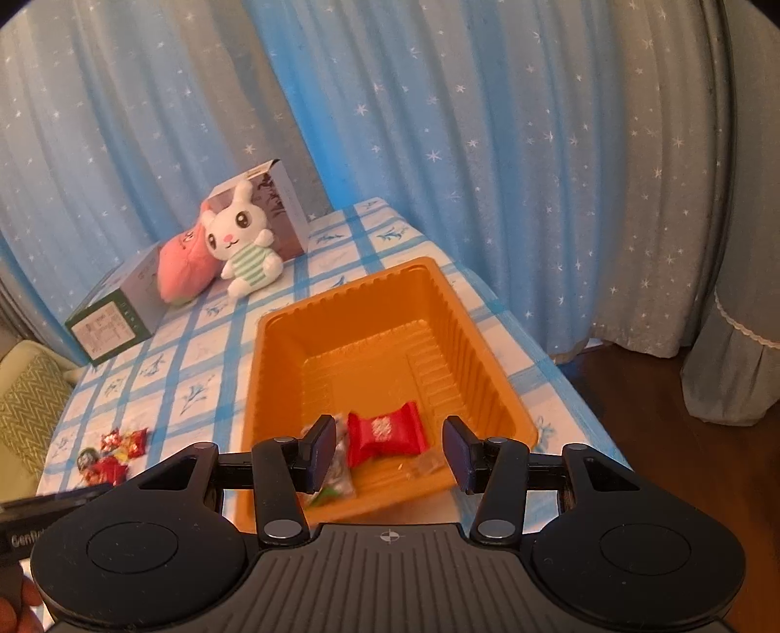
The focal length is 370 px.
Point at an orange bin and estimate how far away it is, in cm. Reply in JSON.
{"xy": [394, 337], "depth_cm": 42.9}
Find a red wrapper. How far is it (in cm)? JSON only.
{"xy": [391, 434], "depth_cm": 29.8}
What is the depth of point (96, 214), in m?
0.793
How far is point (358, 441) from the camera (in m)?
0.300
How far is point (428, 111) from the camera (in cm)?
70.1
